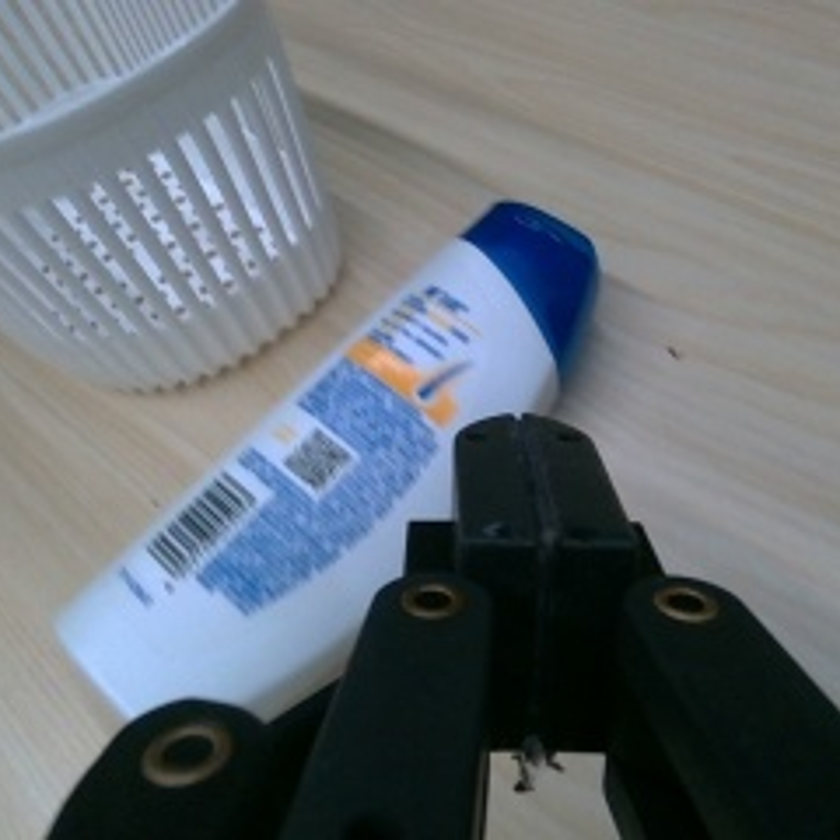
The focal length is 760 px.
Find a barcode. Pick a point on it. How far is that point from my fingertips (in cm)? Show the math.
Where the fingertips would meet: at (499, 478), depth ≈ 11.2 cm
Barcode: at (180, 547), depth ≈ 17.6 cm
Forward = object depth - fingertip depth = 17.6 - 11.2 = 6.4 cm
Right of the fingertips ≈ -6.9 cm
Down from the fingertips ≈ 2.1 cm
Distance = √(forward² + right² + down²) = √(6.4² + (-6.9)² + 2.1²) = 9.6 cm
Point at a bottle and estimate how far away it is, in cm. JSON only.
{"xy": [222, 610], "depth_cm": 17.0}
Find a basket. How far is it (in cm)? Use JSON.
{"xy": [61, 138], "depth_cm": 16.5}
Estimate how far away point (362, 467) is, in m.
0.18
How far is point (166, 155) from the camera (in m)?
0.18
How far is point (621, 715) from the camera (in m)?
0.08
